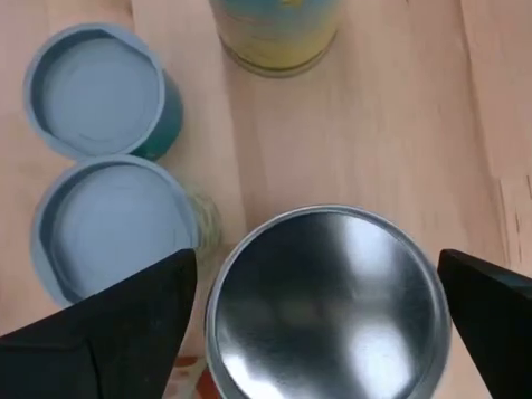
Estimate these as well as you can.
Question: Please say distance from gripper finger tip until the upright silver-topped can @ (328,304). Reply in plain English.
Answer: The upright silver-topped can @ (328,304) is located 13 mm from the end effector's fingertips.

